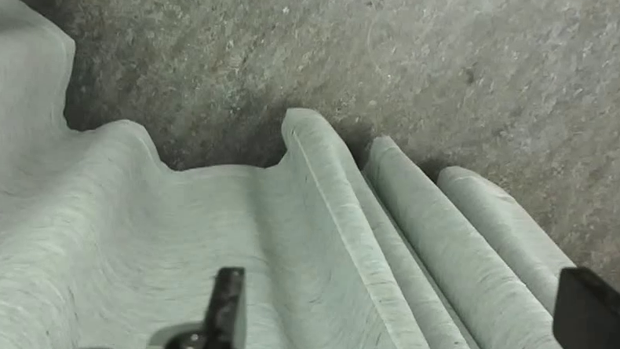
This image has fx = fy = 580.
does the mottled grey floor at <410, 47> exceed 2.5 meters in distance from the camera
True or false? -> False.
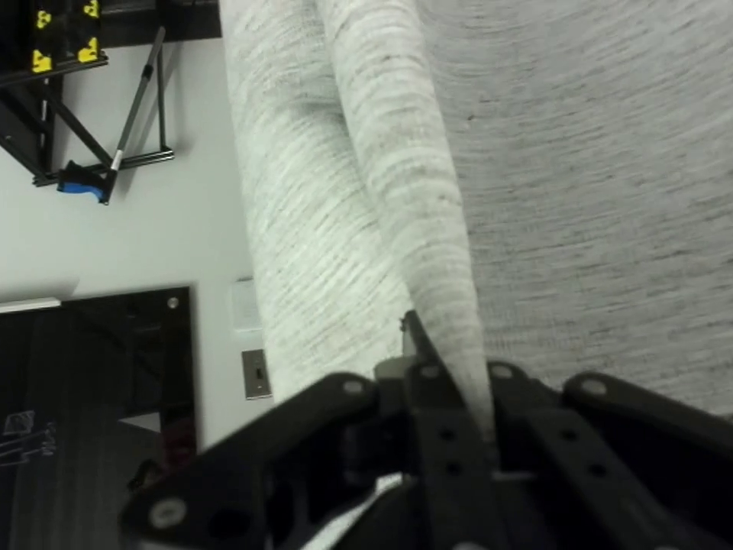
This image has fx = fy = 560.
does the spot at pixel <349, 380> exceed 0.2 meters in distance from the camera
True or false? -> False.
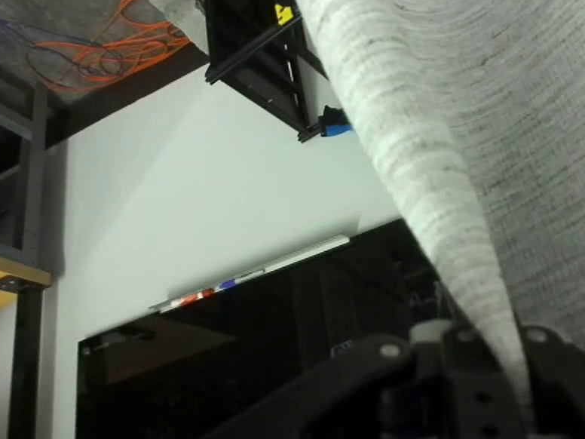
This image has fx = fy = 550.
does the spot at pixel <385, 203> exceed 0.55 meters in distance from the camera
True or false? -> True.
